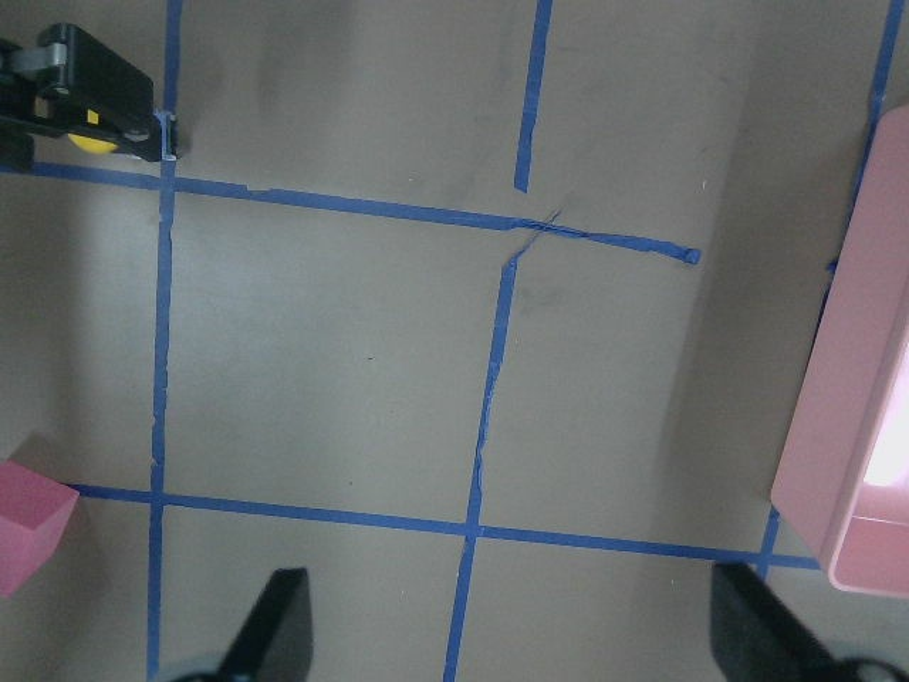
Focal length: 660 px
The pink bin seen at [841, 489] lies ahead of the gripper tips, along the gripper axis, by 252 millimetres.
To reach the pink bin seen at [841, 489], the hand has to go right.
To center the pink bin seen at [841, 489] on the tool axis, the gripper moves 228 millimetres to the right and 61 millimetres down.
